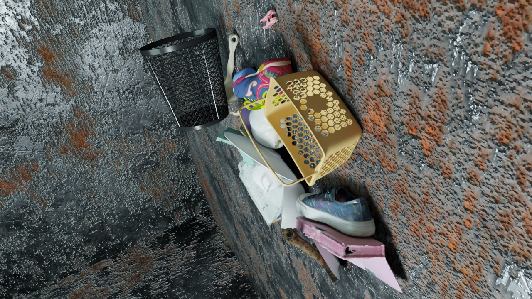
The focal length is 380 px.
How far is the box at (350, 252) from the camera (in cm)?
79.6
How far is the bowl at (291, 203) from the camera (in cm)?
101.6
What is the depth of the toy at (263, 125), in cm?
99.8
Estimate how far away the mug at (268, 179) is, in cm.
111.2
